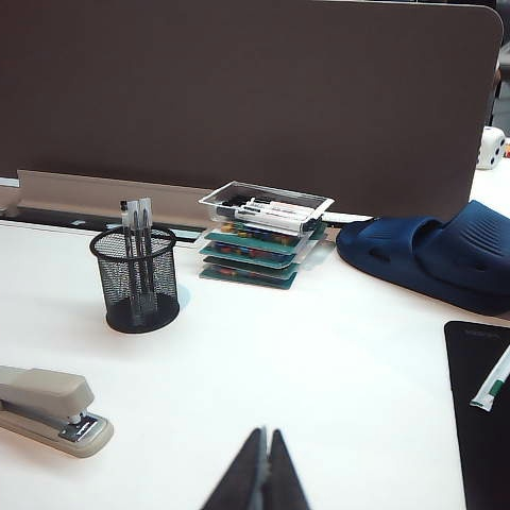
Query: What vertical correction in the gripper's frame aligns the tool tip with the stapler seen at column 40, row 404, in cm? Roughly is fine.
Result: 23 centimeters down
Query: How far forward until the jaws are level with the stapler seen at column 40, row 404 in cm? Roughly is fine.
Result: 21 centimeters
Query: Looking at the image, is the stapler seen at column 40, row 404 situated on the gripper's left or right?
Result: left
